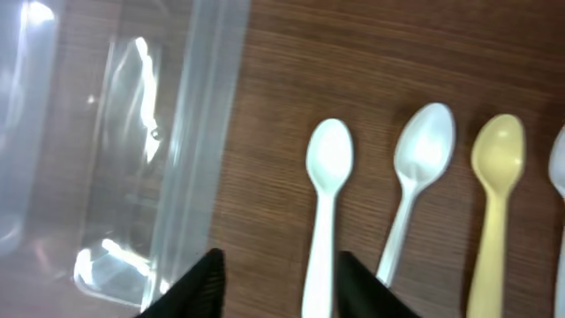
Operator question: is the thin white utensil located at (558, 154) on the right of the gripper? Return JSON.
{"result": true}
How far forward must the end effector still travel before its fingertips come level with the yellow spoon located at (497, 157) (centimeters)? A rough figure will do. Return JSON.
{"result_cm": 11}
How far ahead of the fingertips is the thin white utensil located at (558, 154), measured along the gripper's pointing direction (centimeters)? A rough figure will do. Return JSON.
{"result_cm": 11}
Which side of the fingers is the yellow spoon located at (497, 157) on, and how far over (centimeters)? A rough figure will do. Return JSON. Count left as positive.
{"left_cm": -15}
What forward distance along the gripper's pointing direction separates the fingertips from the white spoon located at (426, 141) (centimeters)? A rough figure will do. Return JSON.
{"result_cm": 11}
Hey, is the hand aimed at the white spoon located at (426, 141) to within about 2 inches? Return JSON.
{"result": false}
